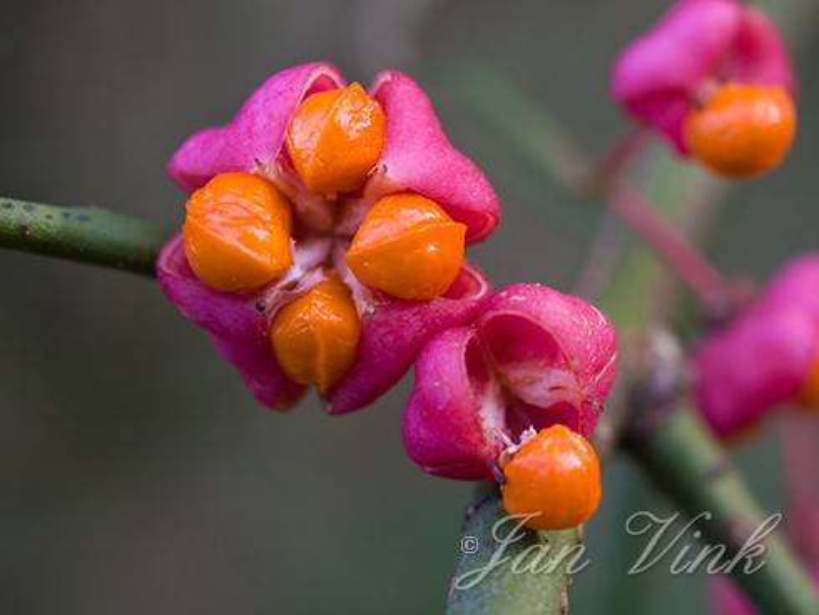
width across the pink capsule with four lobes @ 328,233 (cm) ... 1.4
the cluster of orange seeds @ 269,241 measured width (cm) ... 1.1
